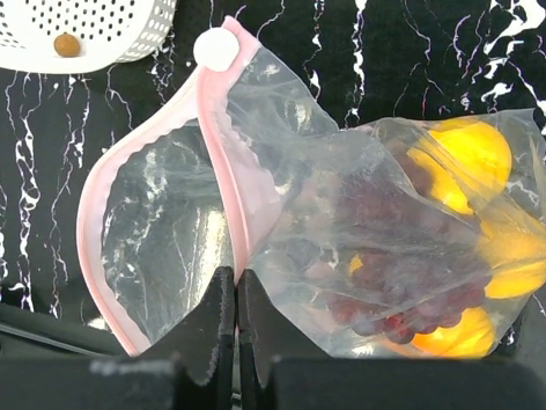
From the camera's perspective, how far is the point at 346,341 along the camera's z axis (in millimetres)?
330

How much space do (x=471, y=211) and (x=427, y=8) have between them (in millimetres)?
171

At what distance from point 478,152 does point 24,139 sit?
454mm

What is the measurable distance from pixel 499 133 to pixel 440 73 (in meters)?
0.068

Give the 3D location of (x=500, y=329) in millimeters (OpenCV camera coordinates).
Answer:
(181, 99, 369)

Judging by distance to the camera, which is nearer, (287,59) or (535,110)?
(535,110)

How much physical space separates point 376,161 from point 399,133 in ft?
0.157

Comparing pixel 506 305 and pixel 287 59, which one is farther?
pixel 287 59

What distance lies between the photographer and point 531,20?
368mm

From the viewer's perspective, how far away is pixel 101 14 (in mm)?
446

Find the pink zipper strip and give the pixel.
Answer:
(235,173)

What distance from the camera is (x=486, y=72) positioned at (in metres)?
0.377

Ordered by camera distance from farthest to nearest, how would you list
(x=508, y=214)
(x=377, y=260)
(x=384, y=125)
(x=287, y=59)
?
(x=287, y=59), (x=384, y=125), (x=508, y=214), (x=377, y=260)

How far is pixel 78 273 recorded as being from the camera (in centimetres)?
48.3

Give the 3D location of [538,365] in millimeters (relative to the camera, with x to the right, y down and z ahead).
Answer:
(220, 133, 385)

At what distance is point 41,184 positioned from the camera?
48.5cm

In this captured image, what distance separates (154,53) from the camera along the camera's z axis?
44.2 centimetres

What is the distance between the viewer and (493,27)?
37.4 cm
